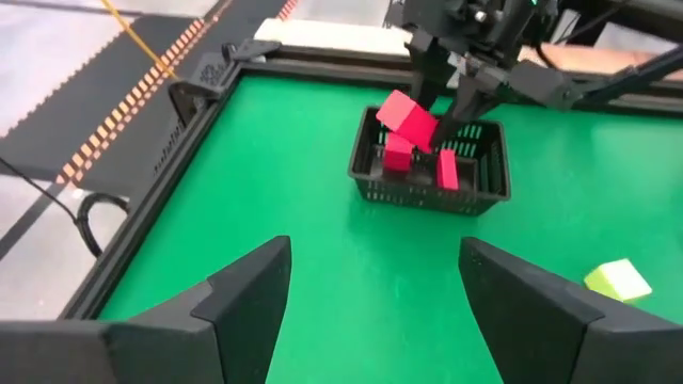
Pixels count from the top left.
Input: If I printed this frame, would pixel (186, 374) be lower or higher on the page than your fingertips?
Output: Pixel (186, 374) is lower in the frame.
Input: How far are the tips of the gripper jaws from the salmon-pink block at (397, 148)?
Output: I'd put it at 0.272m.
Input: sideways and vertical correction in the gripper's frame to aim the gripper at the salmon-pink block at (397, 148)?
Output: It's 0.045m to the right and 0.024m down.
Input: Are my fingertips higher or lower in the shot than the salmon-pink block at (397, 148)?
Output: In the shot, the fingertips appear lower than the salmon-pink block at (397, 148).
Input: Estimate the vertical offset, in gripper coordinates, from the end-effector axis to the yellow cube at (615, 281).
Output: Shift 0.112m down.
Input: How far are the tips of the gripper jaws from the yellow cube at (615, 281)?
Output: I'd put it at 0.290m.
